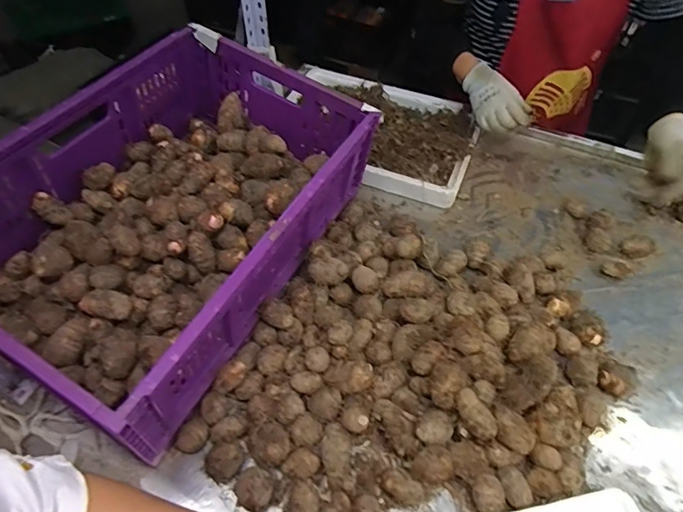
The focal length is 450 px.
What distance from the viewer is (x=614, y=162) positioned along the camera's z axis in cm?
101.3

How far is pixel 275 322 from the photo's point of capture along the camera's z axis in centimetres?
68.6

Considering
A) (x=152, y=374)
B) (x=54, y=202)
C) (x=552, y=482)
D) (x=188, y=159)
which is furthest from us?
(x=188, y=159)

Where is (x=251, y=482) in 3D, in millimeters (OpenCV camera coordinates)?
(-114, 285, 572)

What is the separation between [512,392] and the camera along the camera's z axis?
614 mm

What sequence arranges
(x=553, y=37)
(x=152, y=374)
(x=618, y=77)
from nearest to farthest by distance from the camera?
(x=152, y=374), (x=553, y=37), (x=618, y=77)

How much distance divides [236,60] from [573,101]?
724 millimetres

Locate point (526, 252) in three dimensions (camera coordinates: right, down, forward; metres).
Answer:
(0.339, -0.008, 0.852)

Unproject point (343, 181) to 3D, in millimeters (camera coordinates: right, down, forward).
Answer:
(2, -134, 801)

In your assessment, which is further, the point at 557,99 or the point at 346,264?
the point at 557,99

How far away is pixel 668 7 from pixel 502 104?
37.8cm

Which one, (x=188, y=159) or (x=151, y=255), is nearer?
(x=151, y=255)

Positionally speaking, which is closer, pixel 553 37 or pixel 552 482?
pixel 552 482

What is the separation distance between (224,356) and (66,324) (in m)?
0.23

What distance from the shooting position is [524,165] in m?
1.01

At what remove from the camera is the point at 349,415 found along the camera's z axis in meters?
0.62

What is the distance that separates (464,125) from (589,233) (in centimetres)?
35.0

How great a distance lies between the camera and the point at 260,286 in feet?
2.27

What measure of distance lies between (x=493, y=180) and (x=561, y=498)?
60.5 centimetres

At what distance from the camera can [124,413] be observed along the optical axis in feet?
1.45

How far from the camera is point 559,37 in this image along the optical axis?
896 millimetres

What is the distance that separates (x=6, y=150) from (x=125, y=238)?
18.8 centimetres

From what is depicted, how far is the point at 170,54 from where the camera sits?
775 millimetres
